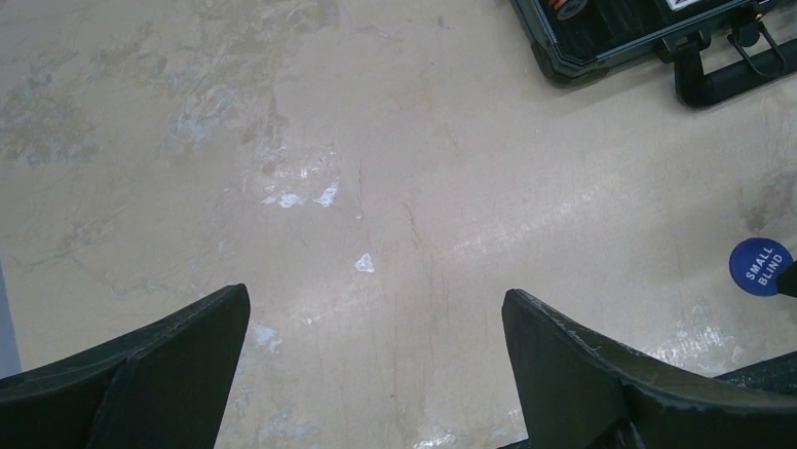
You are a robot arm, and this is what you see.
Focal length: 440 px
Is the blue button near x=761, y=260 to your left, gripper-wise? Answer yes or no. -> No
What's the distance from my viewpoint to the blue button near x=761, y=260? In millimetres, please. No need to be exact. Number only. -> 359
